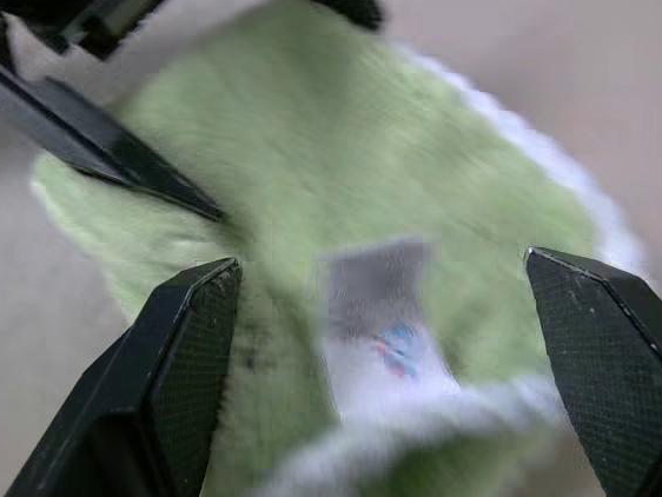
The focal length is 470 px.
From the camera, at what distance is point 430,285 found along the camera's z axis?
4.53 inches

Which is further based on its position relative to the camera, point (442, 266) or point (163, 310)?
point (442, 266)

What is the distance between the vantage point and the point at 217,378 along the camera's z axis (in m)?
0.081

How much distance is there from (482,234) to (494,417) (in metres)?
0.045

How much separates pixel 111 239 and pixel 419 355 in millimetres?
78

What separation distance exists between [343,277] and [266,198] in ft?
0.107

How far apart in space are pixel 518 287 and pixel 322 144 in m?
0.068

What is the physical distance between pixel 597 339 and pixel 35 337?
0.545 feet

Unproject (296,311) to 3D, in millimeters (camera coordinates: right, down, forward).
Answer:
(-8, 15, 113)

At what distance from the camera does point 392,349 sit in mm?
107

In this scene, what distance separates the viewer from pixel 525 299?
0.105 m

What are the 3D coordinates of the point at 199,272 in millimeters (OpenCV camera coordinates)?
(-24, 4, 86)

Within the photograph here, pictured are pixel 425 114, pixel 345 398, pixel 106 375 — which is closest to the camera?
pixel 106 375

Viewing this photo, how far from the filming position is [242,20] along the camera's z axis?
0.148 meters

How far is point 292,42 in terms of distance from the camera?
14.5 centimetres

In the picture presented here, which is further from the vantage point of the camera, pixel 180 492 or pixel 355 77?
pixel 355 77

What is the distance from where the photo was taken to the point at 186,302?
74 mm

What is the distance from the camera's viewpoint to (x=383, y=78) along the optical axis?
14.0 centimetres

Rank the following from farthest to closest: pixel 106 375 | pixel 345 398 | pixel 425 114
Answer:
pixel 425 114, pixel 345 398, pixel 106 375

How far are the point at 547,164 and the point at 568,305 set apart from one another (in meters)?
0.048

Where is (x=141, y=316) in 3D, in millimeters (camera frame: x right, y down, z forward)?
(-29, 10, 71)

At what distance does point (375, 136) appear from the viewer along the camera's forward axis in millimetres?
135

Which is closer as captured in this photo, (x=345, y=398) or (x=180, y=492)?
(x=180, y=492)
